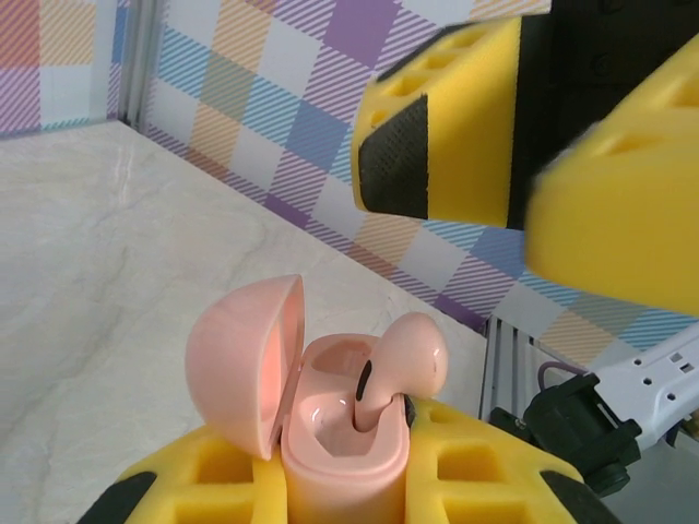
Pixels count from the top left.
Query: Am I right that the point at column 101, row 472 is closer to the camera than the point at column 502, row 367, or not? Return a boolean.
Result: True
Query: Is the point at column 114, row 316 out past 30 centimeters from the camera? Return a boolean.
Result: True
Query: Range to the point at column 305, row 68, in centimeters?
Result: 66.0 centimeters.
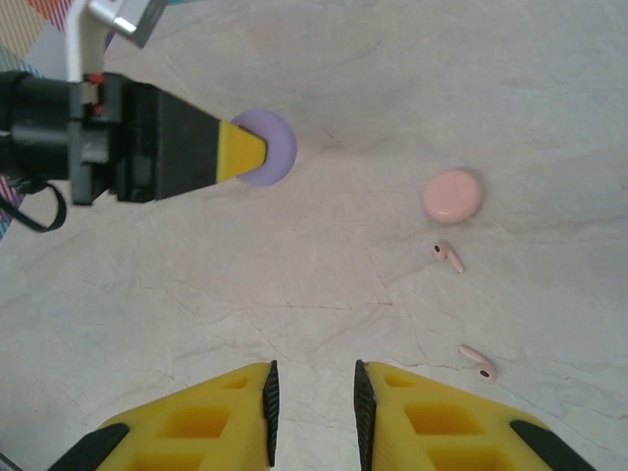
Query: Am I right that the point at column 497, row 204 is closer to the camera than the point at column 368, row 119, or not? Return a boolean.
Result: True
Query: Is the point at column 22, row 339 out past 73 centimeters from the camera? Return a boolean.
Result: False
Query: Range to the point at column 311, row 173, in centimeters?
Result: 42.6 centimeters.
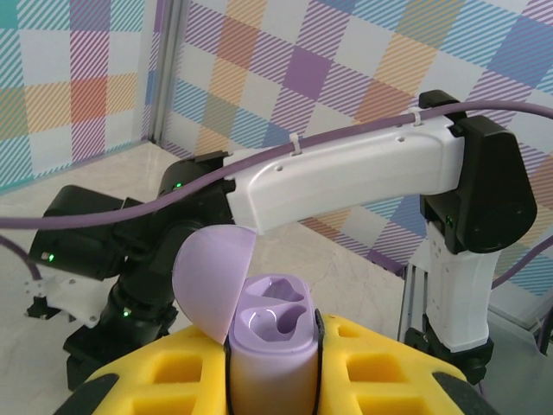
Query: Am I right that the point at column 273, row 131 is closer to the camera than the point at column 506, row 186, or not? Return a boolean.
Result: False
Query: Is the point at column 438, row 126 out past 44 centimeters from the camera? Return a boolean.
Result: False
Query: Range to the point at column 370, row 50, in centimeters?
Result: 66.2 centimeters.
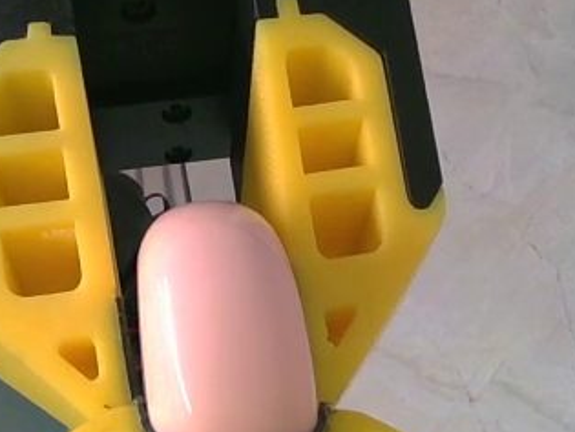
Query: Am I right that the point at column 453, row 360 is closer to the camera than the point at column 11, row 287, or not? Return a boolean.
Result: False
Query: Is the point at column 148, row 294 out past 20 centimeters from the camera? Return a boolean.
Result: False
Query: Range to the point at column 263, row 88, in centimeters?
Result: 11.0 centimeters.
